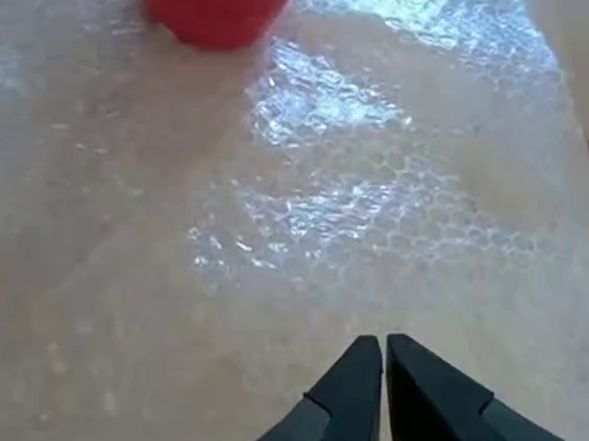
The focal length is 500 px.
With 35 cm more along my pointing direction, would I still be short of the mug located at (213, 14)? No
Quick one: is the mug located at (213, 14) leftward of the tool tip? Yes
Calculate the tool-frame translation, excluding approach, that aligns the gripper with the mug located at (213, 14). 5.7 cm left; 8.7 cm up
